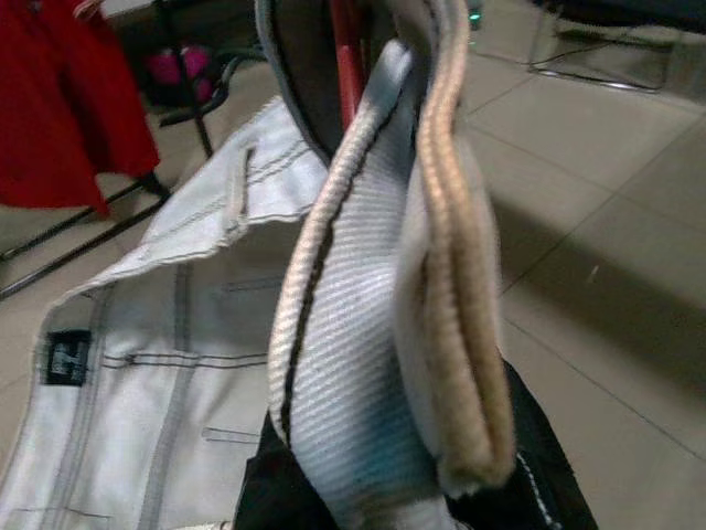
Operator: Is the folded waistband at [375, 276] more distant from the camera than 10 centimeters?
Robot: no
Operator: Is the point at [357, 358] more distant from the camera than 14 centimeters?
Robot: no
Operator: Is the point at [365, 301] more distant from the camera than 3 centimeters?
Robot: yes
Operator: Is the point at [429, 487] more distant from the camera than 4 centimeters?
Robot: yes
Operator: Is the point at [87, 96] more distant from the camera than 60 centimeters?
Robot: yes
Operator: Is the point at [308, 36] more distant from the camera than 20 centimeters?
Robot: no
